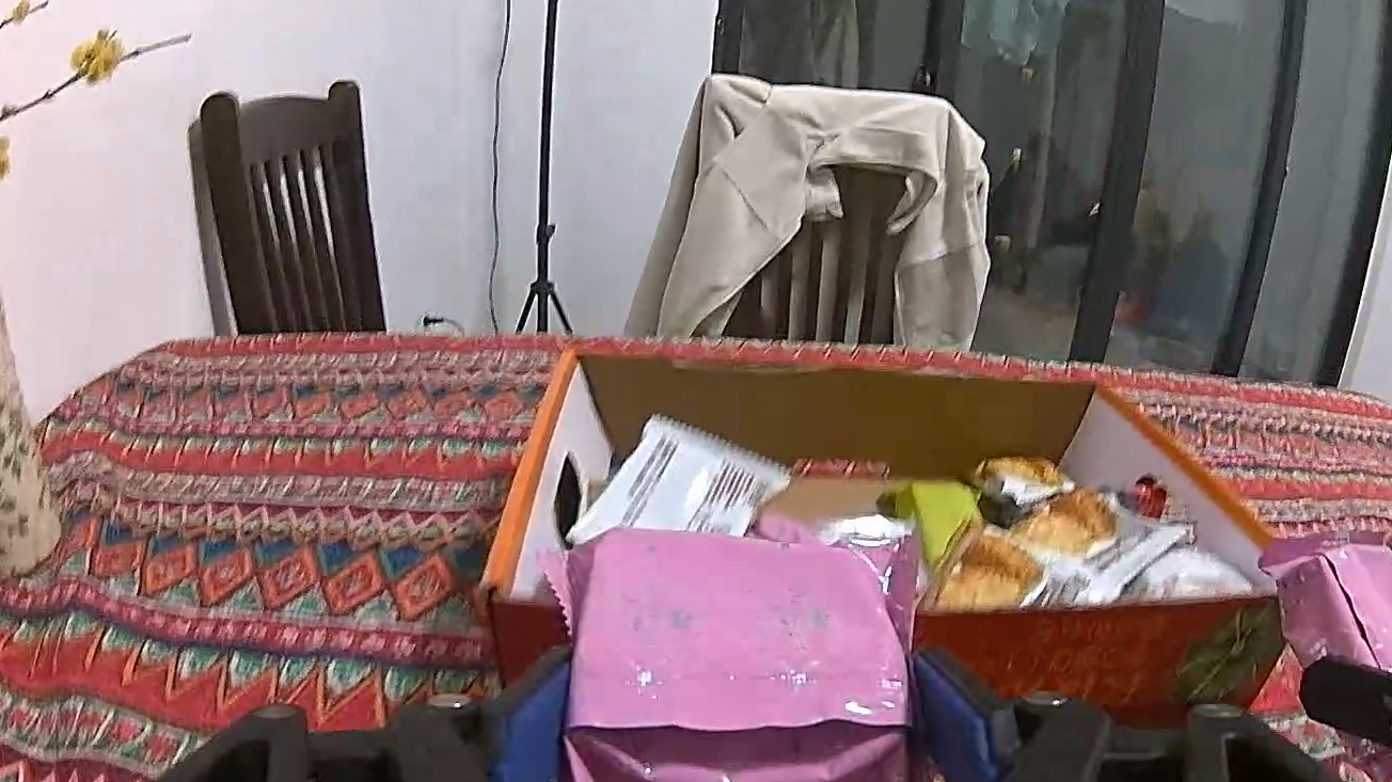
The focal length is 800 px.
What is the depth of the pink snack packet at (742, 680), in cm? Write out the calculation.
Real span ≈ 5.8 cm
Opposite edges: (570, 686), (909, 675)
Span in pixels = sqrt((909 - 570)^2 + (686 - 675)^2) = 339 px
Distance = focal length * real span / span in pixels = 800 * 5.8 / 339 = 13.7 cm
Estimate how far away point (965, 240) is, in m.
1.27
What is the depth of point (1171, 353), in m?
2.34
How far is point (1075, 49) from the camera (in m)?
2.08
